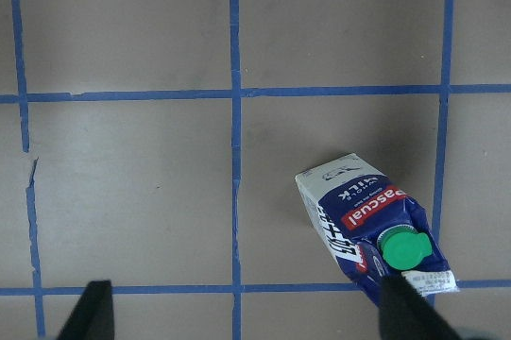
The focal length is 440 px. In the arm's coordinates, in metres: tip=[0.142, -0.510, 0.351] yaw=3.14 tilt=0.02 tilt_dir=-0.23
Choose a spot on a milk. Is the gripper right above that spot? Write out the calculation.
Milk: at (369, 228)
Where the gripper would land: (227, 151)
Gap right in the picture ≈ 0.106 m
Gap up in the picture ≈ -0.036 m
Picture right, in the arm's axes = (cos(yaw), sin(yaw)) = (cos(3.14), sin(3.14)) = (-1.000, 0.002)
Picture up, in the arm's axes = (-sin(yaw), cos(yaw)) = (-0.002, -1.000)
Move = gap right · picture right + gap up · picture up = 0.106 · (-1.000, 0.002) + (-0.036) · (-0.002, -1.000) = (-0.106, 0.036) m
Target = tip + move = (0.142, -0.510) + (-0.106, 0.036) = (0.036, -0.474) m
Length of the move = √((-0.106)² + 0.036²) = 0.112 m
Lined up (within 0.02 m)? 0.112 ≥ 0.02, so no
